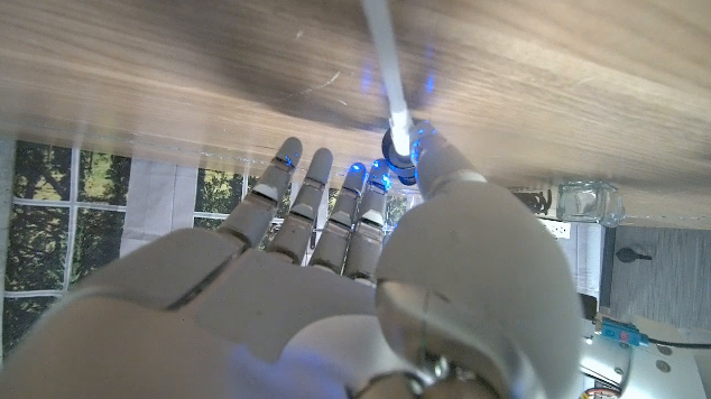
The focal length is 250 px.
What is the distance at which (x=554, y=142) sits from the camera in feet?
0.547

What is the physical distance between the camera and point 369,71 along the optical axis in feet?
0.379

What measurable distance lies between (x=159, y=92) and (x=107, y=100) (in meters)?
0.075

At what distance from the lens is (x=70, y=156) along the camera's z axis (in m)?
0.604

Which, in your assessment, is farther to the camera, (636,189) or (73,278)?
(73,278)

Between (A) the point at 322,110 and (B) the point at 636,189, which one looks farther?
(B) the point at 636,189

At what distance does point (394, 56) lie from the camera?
10.3 centimetres

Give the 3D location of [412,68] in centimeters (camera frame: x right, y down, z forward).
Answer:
(2.4, -5.2, 10.9)

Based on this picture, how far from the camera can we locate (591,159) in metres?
0.187

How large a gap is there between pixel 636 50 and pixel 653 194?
0.296 meters

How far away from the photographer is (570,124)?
0.453 ft

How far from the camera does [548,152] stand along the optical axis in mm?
185

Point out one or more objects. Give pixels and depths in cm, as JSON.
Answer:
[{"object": "nozzle", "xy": [388, 63], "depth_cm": 10.8}]

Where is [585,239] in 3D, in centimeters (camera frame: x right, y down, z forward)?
(72.4, 11.6, 77.2)

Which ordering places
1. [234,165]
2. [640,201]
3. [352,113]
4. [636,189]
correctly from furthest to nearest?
[234,165] > [640,201] > [636,189] > [352,113]

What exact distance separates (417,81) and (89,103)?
28.2 centimetres

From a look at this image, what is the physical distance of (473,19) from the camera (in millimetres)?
80

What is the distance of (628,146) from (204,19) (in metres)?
0.238
